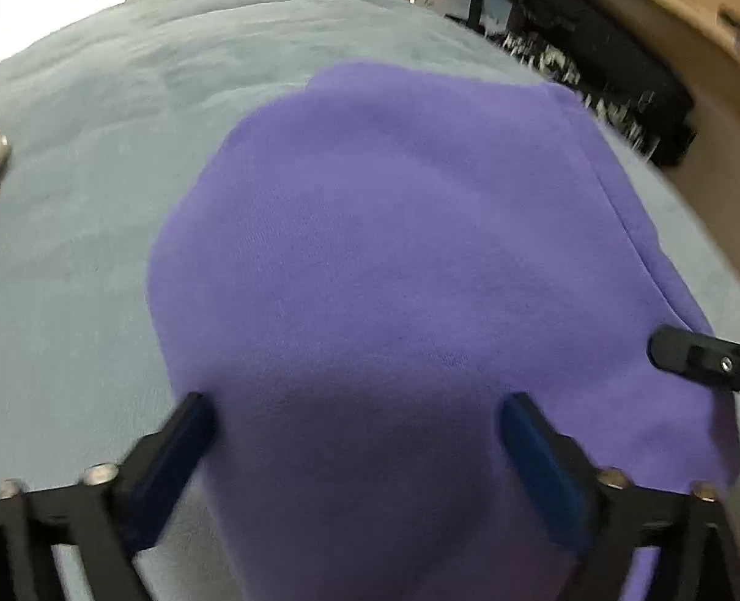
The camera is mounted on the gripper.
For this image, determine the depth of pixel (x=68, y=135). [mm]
~251 mm
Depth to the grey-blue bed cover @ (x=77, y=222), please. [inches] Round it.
~8 in
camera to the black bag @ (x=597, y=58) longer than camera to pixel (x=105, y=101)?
Yes
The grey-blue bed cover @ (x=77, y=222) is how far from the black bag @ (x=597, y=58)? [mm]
~923 mm
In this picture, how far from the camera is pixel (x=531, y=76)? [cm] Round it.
~43 cm
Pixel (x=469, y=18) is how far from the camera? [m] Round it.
~0.80 m
